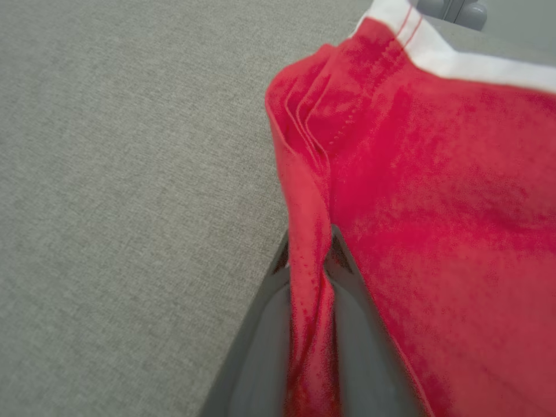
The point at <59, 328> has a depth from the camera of 13.3 cm.
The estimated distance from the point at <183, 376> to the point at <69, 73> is 20.3 cm.
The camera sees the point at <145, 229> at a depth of 14.6 cm.
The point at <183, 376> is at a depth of 12.1 cm.
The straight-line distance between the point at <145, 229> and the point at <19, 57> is 18.1 cm.
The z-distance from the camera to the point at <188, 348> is 12.4 cm.
